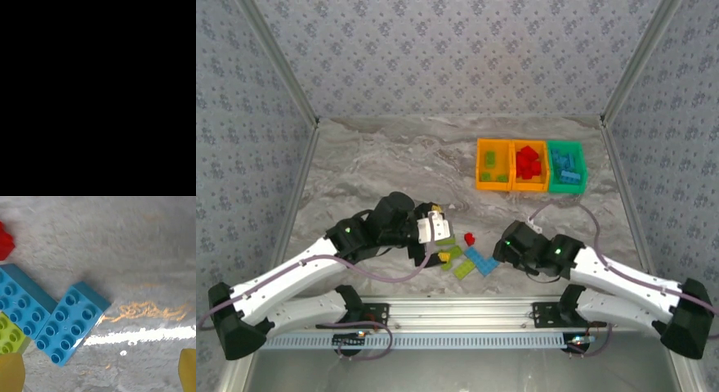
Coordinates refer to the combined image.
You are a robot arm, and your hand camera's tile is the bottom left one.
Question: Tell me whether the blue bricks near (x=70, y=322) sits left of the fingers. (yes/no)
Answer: yes

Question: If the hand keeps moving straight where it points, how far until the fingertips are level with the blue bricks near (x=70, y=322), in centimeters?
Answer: 6.8 cm

